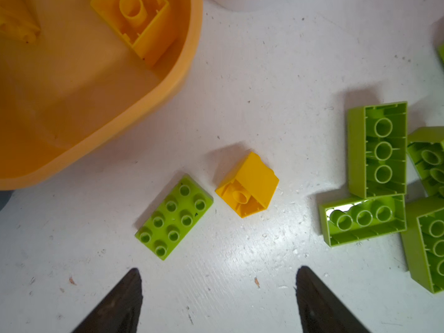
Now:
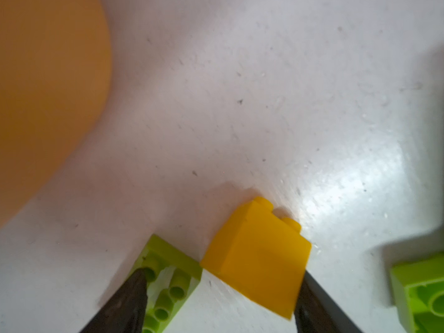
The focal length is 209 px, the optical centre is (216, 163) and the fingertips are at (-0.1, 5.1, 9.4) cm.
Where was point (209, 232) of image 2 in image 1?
[220, 174]
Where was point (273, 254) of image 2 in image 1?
[260, 178]
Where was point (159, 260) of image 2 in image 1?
[190, 185]
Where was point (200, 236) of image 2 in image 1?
[214, 177]
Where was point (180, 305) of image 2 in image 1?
[200, 216]
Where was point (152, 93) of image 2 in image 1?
[202, 89]
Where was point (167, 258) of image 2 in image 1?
[194, 186]
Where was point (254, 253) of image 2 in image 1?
[251, 175]
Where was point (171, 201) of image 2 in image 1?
[201, 152]
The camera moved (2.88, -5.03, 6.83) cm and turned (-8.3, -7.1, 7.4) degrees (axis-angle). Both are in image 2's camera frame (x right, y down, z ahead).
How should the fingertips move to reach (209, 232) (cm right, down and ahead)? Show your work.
Same point in image 1: (220, 174)
Lens distortion: small
With the camera's turn undone = (220, 174) rotated by (8.3, 7.1, -7.4) degrees = (246, 141)
Shift in y = 141 - 232 = -91 px
Pixels from centre = 141 - 163 = -22 px
Depth = (focal length * move down - pixels from centre * move ahead) / shift = (209 * (-5.03) - (-22) * 6.83) / (-91) = (-1051.27 - (-150.26)) / (-91) = -901.01 / (-91) = 9.9 cm
Right of the camera ≈ -0.3 cm
Down from the camera ≈ 3.0 cm
Offset = (right, down, depth) - fingertips = (-0.3, 3.0, 9.9) - (-0.1, 5.1, 9.4) = (-0.2, -2.1, 0.5) cm
If I closed now, would that point be between the fingertips? maybe
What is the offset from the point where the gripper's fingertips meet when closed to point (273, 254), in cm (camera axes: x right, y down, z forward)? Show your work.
Same point in image 1: (260, 178)
Lens distortion: small
With the camera's turn undone = (260, 178) rotated by (8.3, 7.1, -7.4) degrees = (288, 140)
Shift in y = 140 - 254 = -114 px
Pixels from centre = 140 - 163 = -23 px
Depth = (focal length * move down - pixels from centre * move ahead) / shift = (209 * (-5.03) - (-23) * 6.83) / (-114) = (-1051.27 - (-157.09)) / (-114) = -894.18 / (-114) = 7.8 cm
Right of the camera ≈ 2.2 cm
Down from the camera ≈ 3.2 cm
Offset = (right, down, depth) - fingertips = (2.2, 3.2, 7.8) - (-0.1, 5.1, 9.4) = (2.3, -1.9, -1.6) cm
If I closed now, would that point be between the fingertips? no
